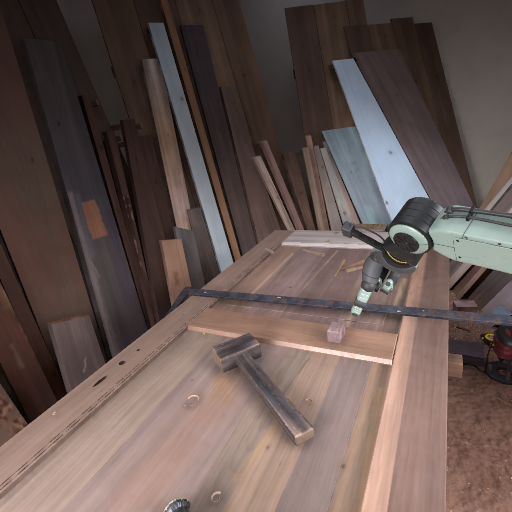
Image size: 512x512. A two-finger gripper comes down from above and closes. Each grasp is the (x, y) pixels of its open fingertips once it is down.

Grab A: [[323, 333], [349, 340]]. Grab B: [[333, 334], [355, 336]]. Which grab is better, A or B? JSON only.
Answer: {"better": "A", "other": "finger_hits_object"}

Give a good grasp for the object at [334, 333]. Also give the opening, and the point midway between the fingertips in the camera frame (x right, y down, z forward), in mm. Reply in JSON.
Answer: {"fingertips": [[324, 333], [350, 338]], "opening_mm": 70, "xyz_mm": [210, 209, 952]}

